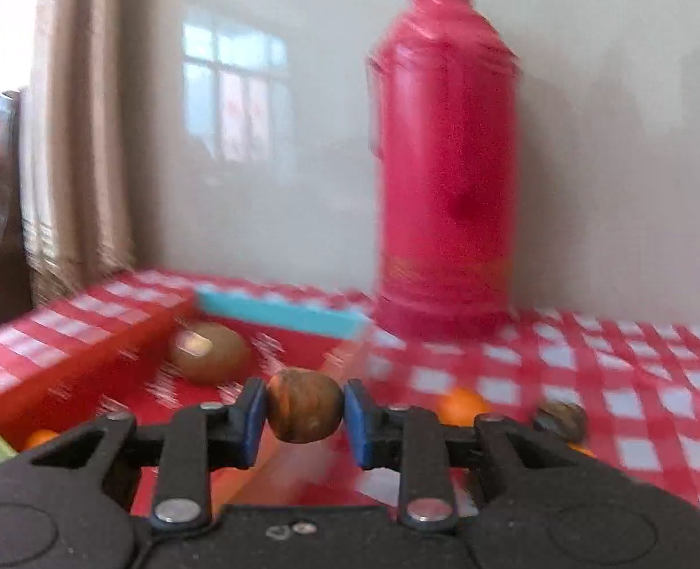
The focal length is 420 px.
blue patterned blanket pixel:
Blue patterned blanket not found.
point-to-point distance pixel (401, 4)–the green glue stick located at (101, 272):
Not found.
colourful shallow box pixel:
(282, 317)
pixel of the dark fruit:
(560, 418)
